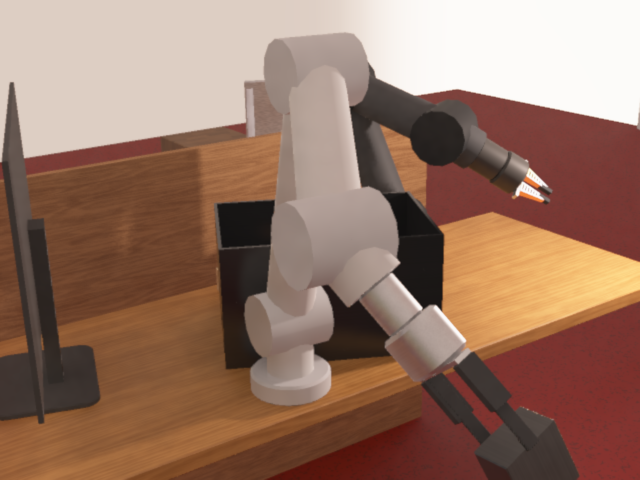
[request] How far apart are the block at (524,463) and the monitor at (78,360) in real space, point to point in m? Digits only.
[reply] 0.90
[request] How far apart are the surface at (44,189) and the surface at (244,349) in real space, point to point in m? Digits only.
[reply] 0.66
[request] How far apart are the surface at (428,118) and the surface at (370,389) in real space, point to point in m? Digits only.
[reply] 0.54
